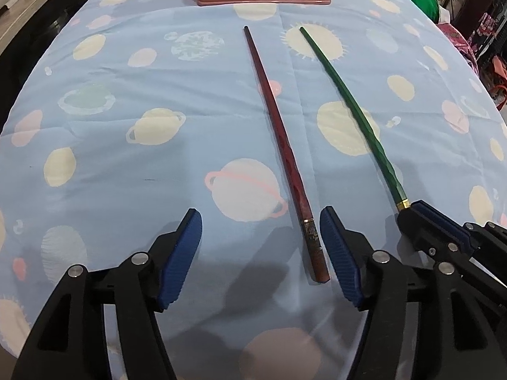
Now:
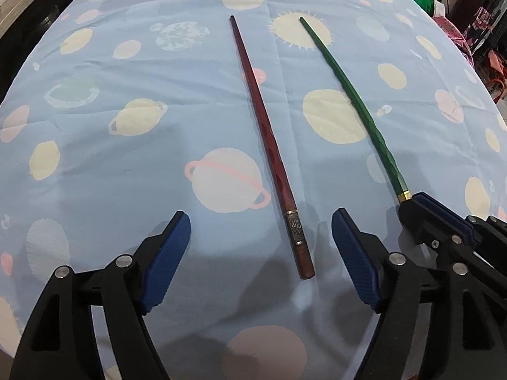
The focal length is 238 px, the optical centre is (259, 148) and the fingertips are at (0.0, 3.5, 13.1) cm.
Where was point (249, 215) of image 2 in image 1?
[267, 223]
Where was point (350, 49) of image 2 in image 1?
[361, 61]
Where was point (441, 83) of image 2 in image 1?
[448, 94]
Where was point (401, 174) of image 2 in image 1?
[400, 183]
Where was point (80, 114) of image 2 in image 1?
[96, 121]
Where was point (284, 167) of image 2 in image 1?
[300, 178]
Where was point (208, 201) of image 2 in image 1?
[227, 209]
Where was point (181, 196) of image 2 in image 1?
[199, 204]
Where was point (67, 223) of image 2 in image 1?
[84, 229]
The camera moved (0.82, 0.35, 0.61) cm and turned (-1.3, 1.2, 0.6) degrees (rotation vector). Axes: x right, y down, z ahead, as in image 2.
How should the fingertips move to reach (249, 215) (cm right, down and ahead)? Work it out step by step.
Same point in image 1: (267, 223)
Lens distortion: small
Without the rotation = (267, 223) rotated by (1.3, -1.2, -0.6) degrees = (263, 217)
Shift in x = 263 - 249 = 14 px
Pixels from centre = 263 - 259 = 4 px
Depth = (focal length · move right - pixels from centre · move ahead) / shift = (238 · 0.82 - 4 · 0.61) / 14 = (195.16 - 2.44) / 14 = 192.72 / 14 = 13.8 cm
Right of the camera = (x - centre x) · depth / focal length = (249 - 259) · 13.8 / 238 = -0.6 cm
Down from the camera = (y - centre y) · depth / focal length = (215 - 148) · 13.8 / 238 = 3.9 cm
From the fingertips = (right, down, depth) - fingertips = (-0.6, 3.9, 13.8) - (0.0, 3.5, 13.1) = (-0.6, 0.4, 0.7) cm
Is that point where the fingertips would close? maybe
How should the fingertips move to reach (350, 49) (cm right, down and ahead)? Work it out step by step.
Same point in image 1: (361, 61)
Lens distortion: too large to triangulate
Depth by eye ≈ 21.2 cm
Right of the camera ≈ 9.1 cm
Down from the camera ≈ -9.9 cm
From the fingertips = (right, down, depth) - fingertips = (9.1, -9.9, 21.2) - (0.0, 3.5, 13.1) = (9.1, -13.4, 8.1) cm
Is that point where the fingertips would close? no
